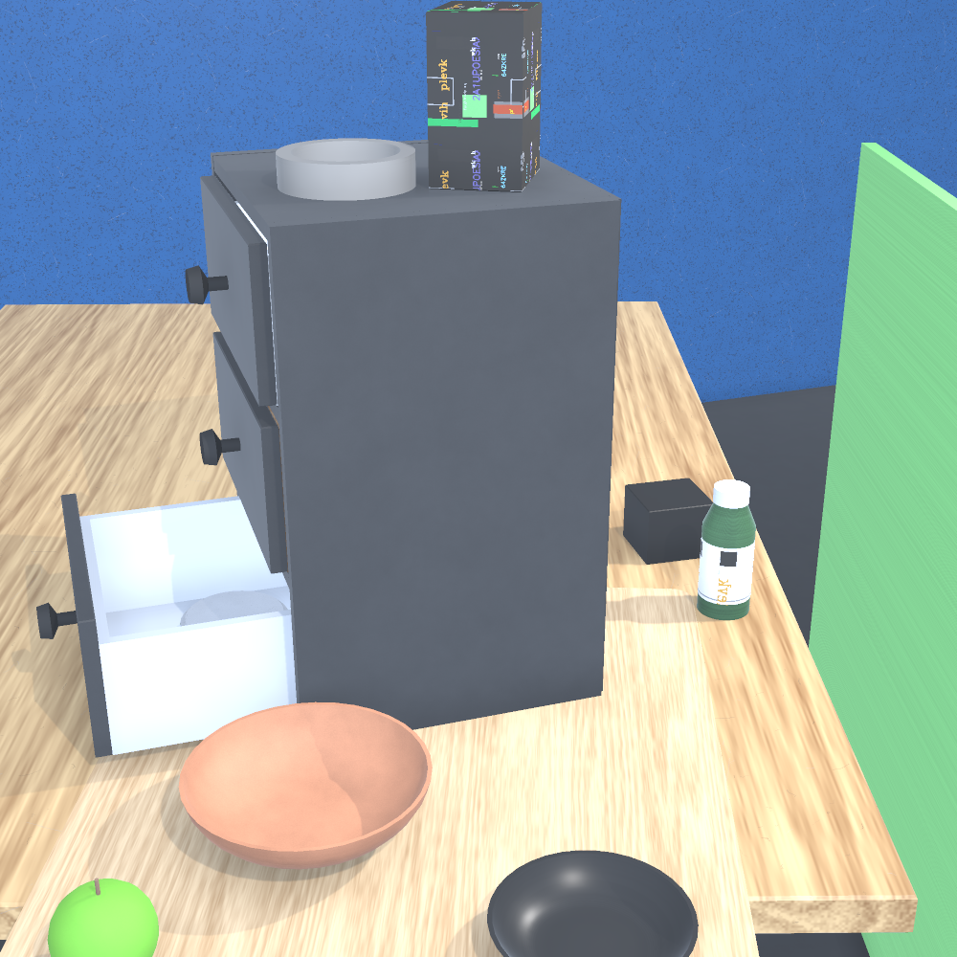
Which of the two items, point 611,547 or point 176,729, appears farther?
point 611,547

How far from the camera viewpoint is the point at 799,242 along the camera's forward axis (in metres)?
3.898

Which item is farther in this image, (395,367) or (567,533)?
(567,533)

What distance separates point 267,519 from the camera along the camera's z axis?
96.8 centimetres

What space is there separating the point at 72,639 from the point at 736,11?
2.912m

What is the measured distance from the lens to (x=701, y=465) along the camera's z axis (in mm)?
1510

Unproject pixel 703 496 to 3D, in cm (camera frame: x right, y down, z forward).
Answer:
(20.8, 1.6, 130.6)

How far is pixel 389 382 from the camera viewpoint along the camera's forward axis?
938mm

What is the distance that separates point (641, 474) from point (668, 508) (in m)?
0.210

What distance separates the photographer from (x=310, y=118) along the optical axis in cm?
332.2

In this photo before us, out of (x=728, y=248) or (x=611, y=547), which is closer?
(x=611, y=547)

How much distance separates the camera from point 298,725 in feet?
3.301

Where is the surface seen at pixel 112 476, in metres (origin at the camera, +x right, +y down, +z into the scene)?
(-0.386, -0.003, 1.488)

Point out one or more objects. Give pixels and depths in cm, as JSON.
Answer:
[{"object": "box", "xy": [665, 520], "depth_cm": 128.3}]

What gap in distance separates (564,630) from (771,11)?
9.662 feet

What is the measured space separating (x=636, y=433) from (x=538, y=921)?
0.817 m

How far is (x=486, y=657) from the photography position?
1.048 metres

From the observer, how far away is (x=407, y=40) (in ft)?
10.919
